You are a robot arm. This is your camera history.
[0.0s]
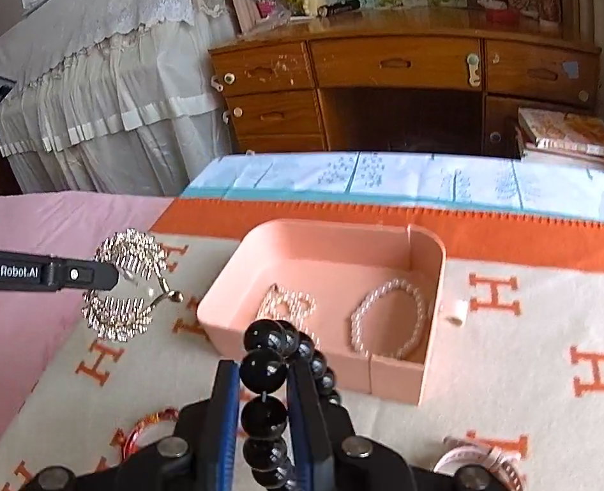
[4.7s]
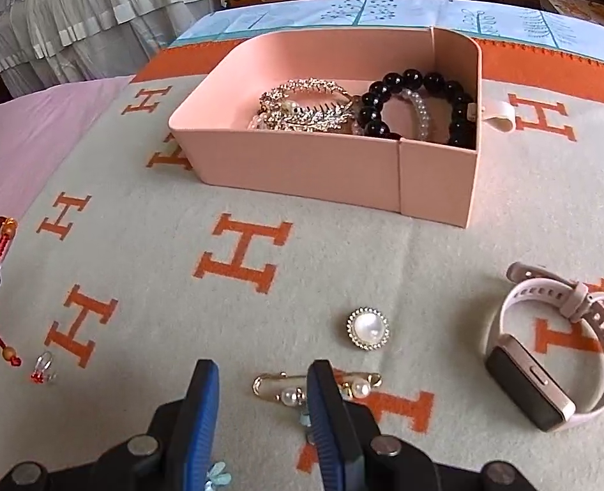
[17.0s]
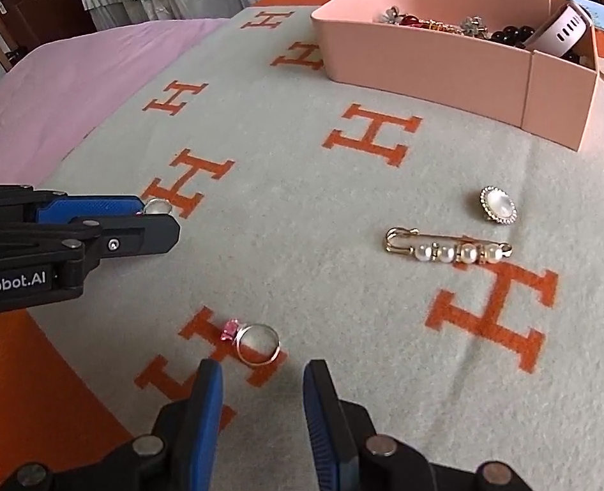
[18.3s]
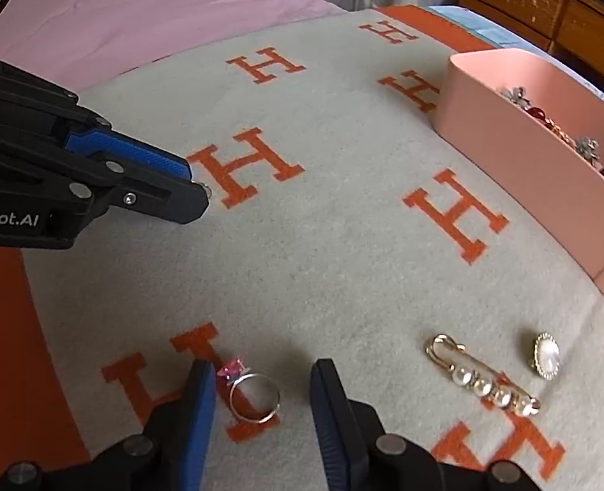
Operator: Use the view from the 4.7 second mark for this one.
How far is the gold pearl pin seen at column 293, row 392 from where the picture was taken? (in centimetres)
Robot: 15.2 centimeters
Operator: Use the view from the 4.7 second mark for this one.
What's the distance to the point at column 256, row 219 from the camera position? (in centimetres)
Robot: 21.9 centimeters
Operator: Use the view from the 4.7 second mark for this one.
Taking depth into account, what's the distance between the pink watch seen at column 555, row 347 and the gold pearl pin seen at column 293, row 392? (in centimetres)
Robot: 11.7 centimeters
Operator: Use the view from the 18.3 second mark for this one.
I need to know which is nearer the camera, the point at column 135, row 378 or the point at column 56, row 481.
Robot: the point at column 56, row 481
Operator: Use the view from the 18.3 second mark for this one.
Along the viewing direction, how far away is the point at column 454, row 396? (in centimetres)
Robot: 12.7 centimeters
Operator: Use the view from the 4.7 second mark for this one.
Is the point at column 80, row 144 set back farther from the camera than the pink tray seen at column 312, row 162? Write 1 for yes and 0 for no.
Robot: 1
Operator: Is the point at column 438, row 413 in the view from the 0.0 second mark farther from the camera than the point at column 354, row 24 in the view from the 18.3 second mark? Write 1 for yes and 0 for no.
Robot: 0
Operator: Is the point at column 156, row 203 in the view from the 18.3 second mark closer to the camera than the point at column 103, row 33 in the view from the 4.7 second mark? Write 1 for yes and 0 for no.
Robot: 1
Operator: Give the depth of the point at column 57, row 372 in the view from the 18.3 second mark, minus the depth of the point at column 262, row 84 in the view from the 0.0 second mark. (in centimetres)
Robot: -105.7 centimeters
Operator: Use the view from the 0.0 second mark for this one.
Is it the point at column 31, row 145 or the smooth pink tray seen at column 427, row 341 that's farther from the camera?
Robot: the point at column 31, row 145
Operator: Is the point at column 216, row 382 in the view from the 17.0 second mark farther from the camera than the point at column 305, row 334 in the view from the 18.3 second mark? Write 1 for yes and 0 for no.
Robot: 0
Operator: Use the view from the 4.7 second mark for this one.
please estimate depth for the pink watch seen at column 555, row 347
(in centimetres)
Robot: 14.1 centimeters
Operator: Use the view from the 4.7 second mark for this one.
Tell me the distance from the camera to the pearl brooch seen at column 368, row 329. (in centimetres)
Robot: 16.2 centimeters
